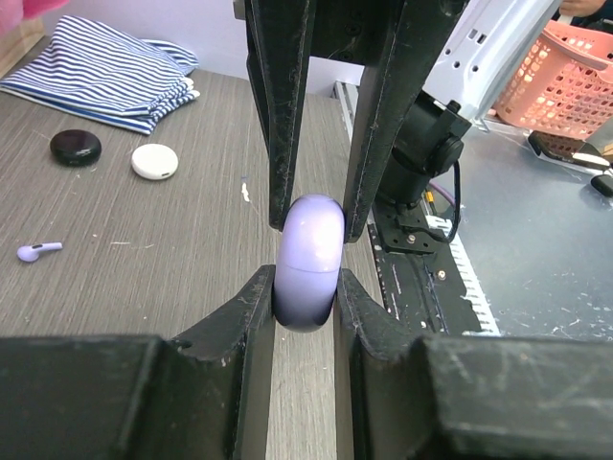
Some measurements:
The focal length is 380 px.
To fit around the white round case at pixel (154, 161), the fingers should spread 5 cm.
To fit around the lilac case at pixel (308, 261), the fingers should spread 2 cm.
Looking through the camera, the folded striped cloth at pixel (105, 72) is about 50 cm away.
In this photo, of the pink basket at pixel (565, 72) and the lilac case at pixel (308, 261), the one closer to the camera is the lilac case.
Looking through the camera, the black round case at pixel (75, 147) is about 40 cm away.
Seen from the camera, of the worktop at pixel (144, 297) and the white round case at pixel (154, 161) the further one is the white round case.
